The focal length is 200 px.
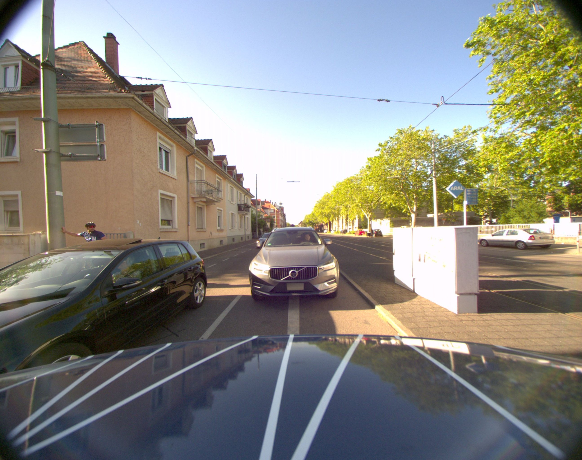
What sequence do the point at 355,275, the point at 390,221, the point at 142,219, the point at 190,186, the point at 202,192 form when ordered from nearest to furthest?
1. the point at 355,275
2. the point at 142,219
3. the point at 190,186
4. the point at 202,192
5. the point at 390,221

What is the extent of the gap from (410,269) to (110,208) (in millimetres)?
11916

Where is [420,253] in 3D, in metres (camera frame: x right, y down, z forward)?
(2.55, 0.42, 4.05)

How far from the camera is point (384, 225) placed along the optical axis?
46.5 m

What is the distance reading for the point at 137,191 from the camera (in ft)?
31.5

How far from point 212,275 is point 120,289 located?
5.37m

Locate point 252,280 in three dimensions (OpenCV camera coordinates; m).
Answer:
(-0.79, 0.95, 4.04)

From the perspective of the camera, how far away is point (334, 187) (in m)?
60.7

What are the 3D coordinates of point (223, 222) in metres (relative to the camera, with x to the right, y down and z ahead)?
(-7.06, -1.00, 20.99)

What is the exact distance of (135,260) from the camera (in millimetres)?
2924

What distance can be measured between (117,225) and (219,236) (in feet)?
35.0

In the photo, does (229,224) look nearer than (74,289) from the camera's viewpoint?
No

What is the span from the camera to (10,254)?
5795 millimetres

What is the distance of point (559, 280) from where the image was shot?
5.63 metres

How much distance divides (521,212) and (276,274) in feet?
102

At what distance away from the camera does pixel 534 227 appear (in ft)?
54.5

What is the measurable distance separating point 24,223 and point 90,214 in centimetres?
303

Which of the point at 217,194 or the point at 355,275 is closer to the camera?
the point at 355,275

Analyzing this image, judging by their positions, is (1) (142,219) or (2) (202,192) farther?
(2) (202,192)

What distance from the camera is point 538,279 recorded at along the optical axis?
572 cm

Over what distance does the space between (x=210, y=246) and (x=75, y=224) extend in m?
9.09

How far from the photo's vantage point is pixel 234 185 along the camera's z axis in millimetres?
25087

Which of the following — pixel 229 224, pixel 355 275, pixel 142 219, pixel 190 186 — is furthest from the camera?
pixel 229 224
